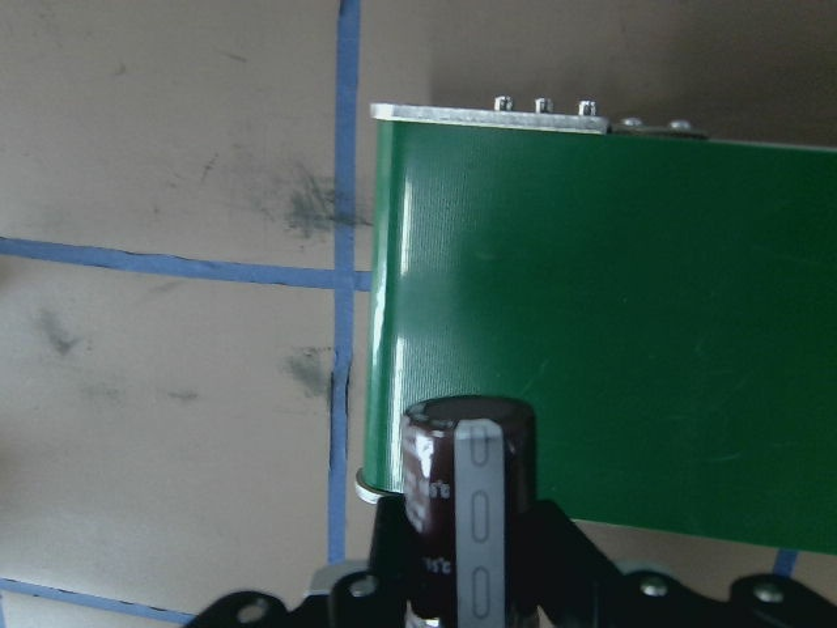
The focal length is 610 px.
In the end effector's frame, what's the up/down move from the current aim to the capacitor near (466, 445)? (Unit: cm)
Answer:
up: 3.6
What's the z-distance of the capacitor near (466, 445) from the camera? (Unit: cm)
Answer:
12.1
